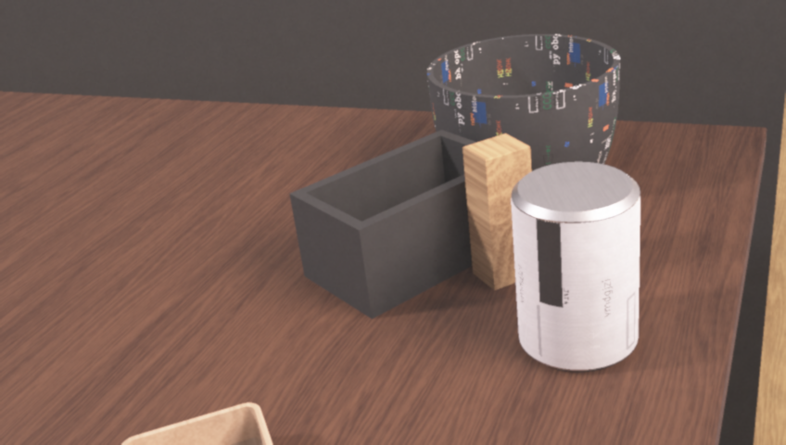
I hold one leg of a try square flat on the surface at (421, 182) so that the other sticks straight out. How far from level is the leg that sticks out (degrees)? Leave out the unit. 0
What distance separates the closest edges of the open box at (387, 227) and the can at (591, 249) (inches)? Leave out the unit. 3.2
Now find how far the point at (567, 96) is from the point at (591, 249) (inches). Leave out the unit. 8.5
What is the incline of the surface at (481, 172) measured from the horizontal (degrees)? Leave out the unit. 90
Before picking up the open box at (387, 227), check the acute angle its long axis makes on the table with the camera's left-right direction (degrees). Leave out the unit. 38
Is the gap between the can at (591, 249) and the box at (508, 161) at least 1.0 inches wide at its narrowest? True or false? true
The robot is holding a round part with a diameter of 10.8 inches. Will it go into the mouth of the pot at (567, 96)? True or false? false
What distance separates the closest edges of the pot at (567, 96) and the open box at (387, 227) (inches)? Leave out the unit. 0.3
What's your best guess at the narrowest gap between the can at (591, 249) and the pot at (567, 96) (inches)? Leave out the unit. 5.4
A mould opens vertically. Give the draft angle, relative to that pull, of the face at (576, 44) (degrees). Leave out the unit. 0
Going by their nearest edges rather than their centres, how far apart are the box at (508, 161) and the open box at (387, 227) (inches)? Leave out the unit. 0.4
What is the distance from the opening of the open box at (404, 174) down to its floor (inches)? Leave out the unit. 2.4
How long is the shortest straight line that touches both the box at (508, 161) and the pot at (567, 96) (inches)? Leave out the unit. 2.7
